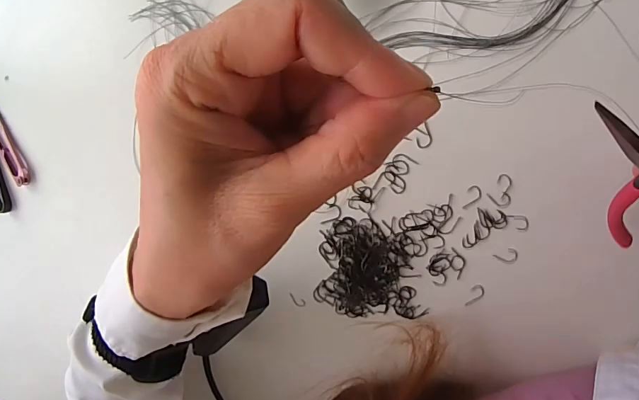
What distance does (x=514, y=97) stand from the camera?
0.234m

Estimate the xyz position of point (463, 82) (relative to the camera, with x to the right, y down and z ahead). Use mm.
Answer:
(83, -68, 237)

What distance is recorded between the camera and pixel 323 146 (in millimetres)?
109

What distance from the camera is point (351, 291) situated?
0.267 m

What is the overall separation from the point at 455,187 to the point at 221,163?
0.566ft

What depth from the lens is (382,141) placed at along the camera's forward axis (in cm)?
10.9

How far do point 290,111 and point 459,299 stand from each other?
0.602 feet

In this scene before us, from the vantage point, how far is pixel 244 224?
0.114 m

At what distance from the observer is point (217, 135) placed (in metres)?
0.108

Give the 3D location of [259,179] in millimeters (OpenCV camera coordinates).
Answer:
(-15, -5, 112)

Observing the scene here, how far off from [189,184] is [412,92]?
6.1 cm

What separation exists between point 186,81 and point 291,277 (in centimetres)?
19.5

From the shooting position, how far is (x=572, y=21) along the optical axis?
0.714 ft

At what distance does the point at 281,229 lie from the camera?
115 millimetres

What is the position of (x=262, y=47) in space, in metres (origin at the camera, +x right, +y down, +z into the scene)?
(-0.013, -0.034, 0.094)

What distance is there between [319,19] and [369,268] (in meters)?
0.190

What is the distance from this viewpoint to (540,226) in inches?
9.52
